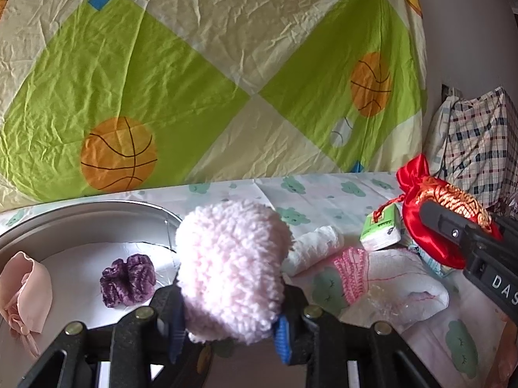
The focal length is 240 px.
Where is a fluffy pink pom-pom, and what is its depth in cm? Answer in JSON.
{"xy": [231, 246], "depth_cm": 9.6}
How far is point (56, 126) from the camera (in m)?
0.320
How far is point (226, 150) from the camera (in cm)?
44.5
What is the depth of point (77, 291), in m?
0.204
